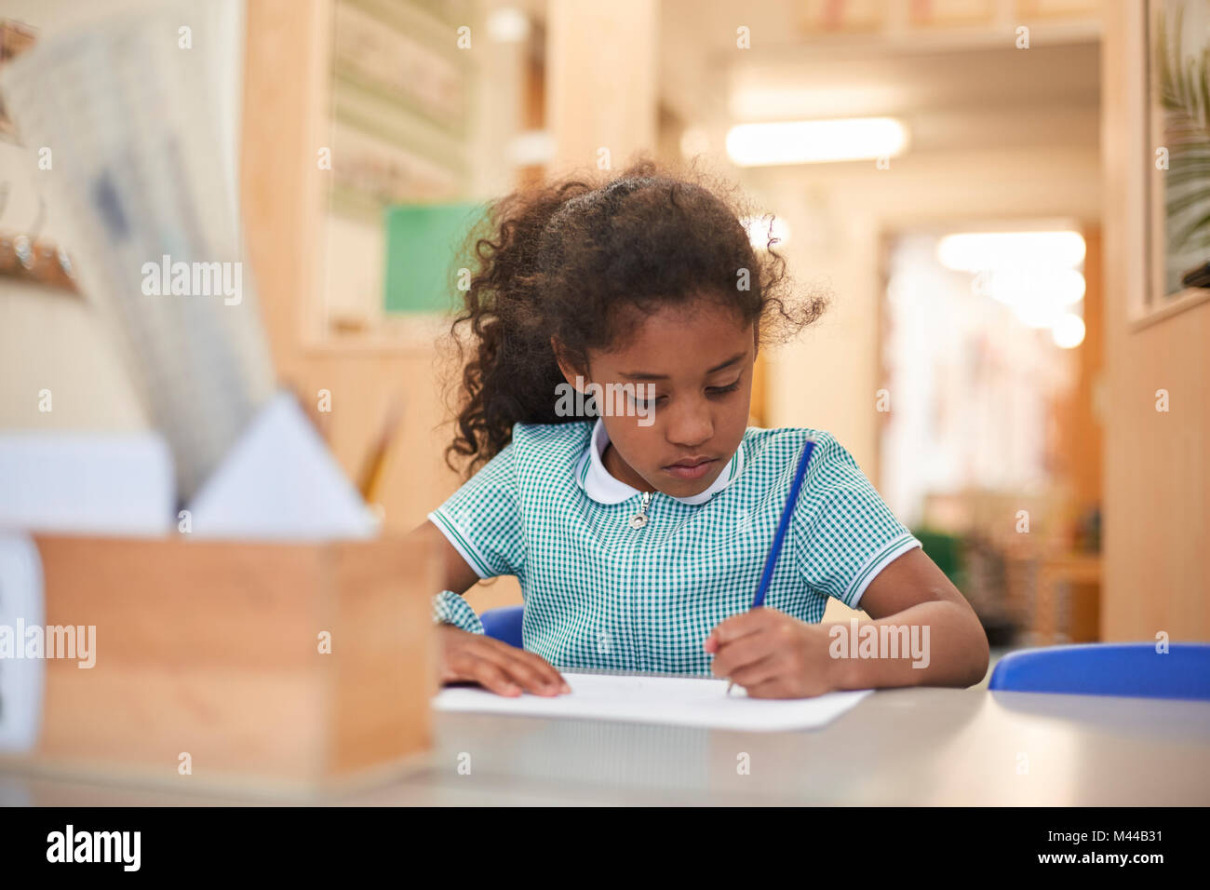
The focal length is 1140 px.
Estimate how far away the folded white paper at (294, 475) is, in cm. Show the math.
Edge pixels: (187, 521), (378, 521)
Actual size ≈ 7.6 cm
Size in pixels = 378 − 187 = 191 px
Distance from the camera = focal length × actual size ÷ size in pixels = 1140 × 7.6 ÷ 191 = 45.4 cm
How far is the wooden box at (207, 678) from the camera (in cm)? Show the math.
Edge pixels: (40, 659), (436, 669)
Actual size ≈ 16.0 cm
Size in pixels = √((436 − 40)² + (669 − 659)²) = 396 px
Distance from the camera = focal length × actual size ÷ size in pixels = 1140 × 16.0 ÷ 396 = 46.1 cm
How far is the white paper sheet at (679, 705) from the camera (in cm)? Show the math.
Edge pixels: (446, 688), (840, 716)
Actual size ≈ 25.3 cm
Size in pixels = √((840 − 446)² + (716 − 688)²) = 395 px
Distance from the camera = focal length × actual size ÷ size in pixels = 1140 × 25.3 ÷ 395 = 73.0 cm
